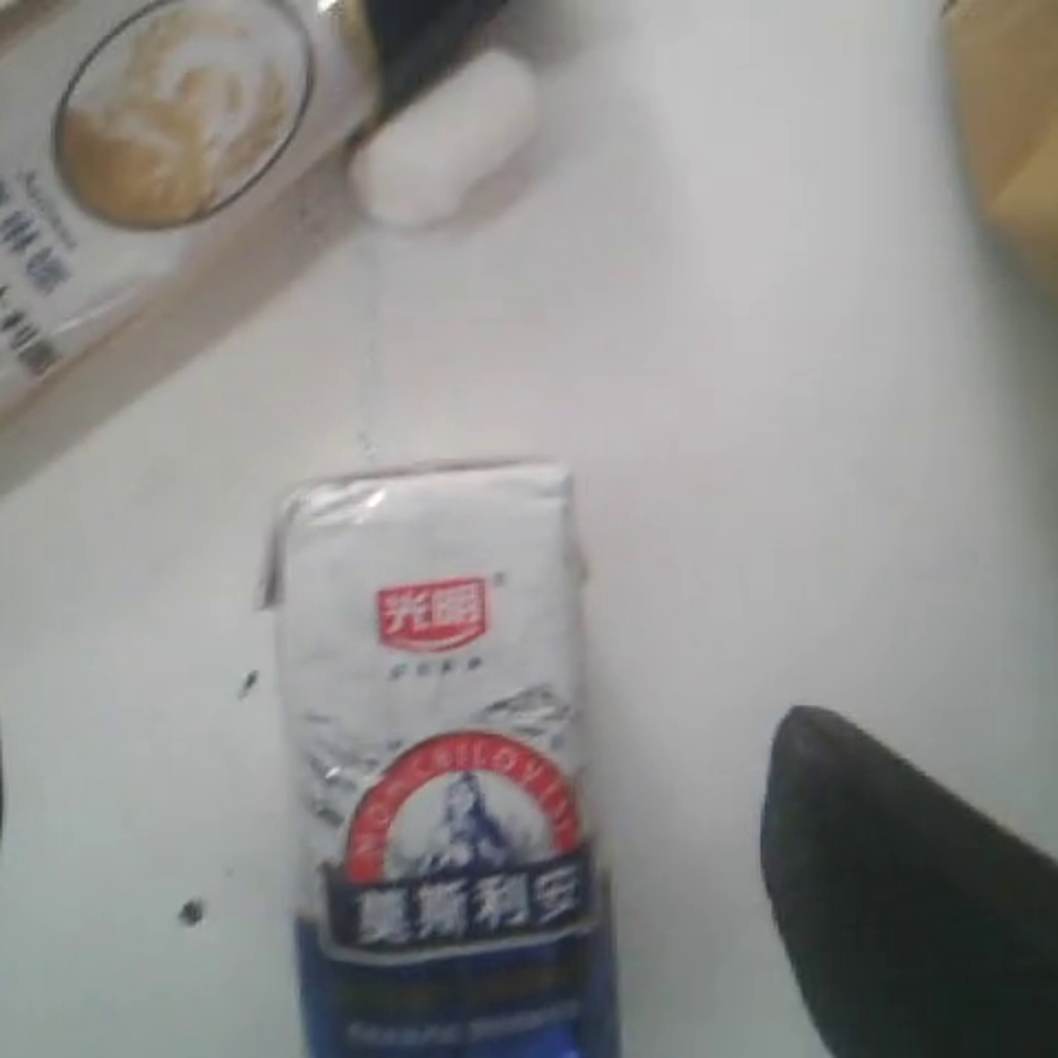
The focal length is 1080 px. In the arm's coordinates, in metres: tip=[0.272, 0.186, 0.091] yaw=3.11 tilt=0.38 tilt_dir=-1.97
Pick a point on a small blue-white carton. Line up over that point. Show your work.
Small blue-white carton: at (441, 752)
Where the gripper would land: (351, 704)
Offset right in the picture ≈ 0.013 m
Offset up in the picture ≈ -0.007 m
Picture right, in the arm's axes = (cos(yaw), sin(yaw)) = (cos(3.11), sin(3.11)) = (-1.000, 0.032)
Picture up, in the arm's axes = (-sin(yaw), cos(yaw)) = (-0.032, -1.000)
Move = offset right * picture right + offset up * picture up = 0.013 * (-1.000, 0.032) + (-0.007) * (-0.032, -1.000) = (-0.013, 0.007) m
Target = tip + move = (0.272, 0.186) + (-0.013, 0.007) = (0.259, 0.193) m
Length of the move = sqrt((-0.013)^2 + 0.007^2) = 0.015 m
Lined up before moving (within 0.02 m)? 0.015 < 0.02, so yes
